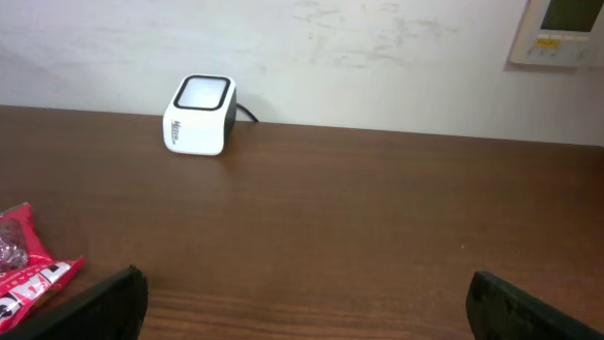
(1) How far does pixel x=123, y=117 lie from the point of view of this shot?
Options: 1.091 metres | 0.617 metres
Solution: 0.617 metres
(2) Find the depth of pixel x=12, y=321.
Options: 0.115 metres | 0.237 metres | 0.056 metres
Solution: 0.237 metres
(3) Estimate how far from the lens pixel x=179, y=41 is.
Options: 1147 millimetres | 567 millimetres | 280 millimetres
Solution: 567 millimetres
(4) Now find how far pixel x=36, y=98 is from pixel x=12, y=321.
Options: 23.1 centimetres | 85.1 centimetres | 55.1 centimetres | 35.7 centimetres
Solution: 55.1 centimetres
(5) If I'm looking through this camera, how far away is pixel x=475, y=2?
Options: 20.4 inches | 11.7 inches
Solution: 20.4 inches
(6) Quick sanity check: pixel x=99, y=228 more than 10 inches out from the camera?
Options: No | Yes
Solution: Yes
